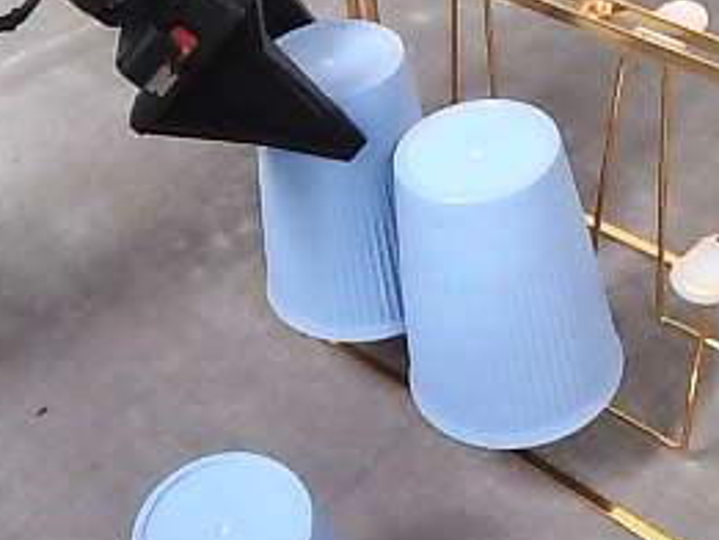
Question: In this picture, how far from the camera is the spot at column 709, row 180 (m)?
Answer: 0.595 m

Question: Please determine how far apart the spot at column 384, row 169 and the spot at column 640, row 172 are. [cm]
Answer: 19.5 cm

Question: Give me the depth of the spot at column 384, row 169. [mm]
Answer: 458 mm

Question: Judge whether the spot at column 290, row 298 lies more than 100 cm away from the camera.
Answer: no

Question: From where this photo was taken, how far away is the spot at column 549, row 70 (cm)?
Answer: 66.6 cm

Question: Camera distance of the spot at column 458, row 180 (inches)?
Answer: 15.9 in

